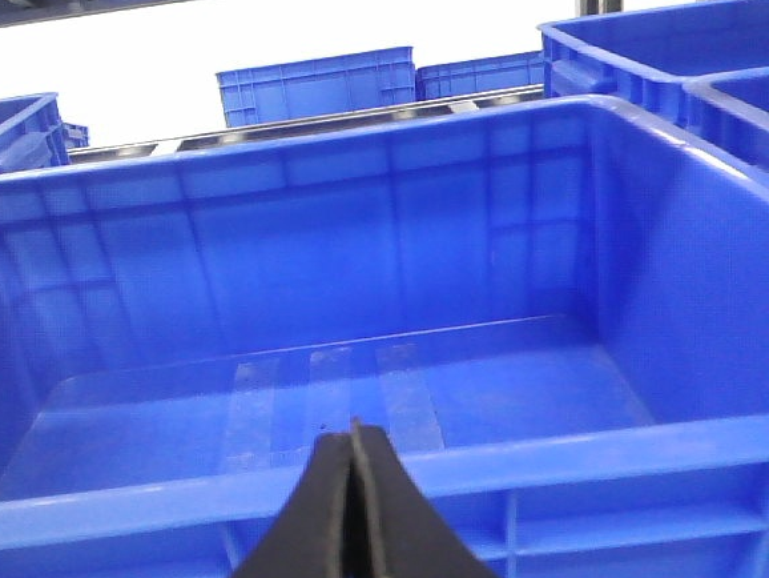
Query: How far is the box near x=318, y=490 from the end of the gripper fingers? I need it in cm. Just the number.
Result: 2.7
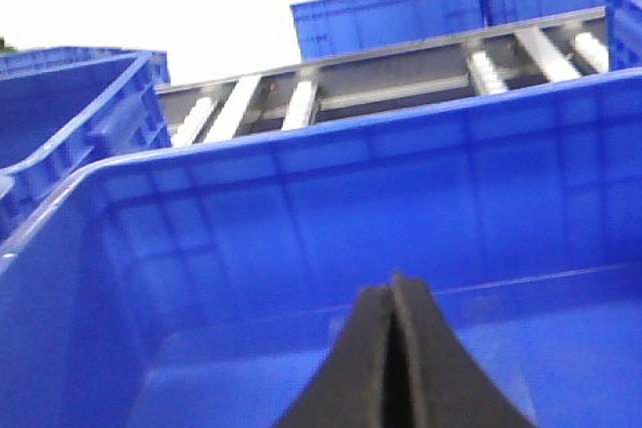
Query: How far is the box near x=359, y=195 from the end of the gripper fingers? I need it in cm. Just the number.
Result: 36.0
